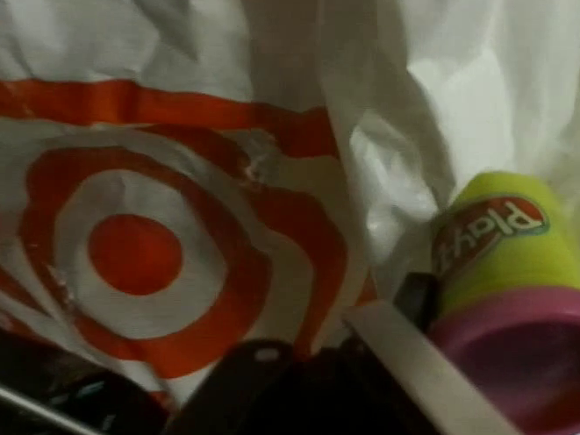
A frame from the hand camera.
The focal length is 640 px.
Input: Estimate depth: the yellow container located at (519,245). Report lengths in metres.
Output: Estimated at 0.141 metres.
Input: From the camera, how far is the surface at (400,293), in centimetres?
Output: Maybe 14.8 centimetres.
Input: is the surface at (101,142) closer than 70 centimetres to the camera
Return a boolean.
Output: True
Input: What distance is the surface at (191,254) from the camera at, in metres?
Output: About 0.290 metres from the camera.
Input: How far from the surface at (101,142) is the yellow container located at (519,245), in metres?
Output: Just about 0.180 metres.
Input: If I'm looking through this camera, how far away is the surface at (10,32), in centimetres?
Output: Roughly 22.8 centimetres from the viewpoint.
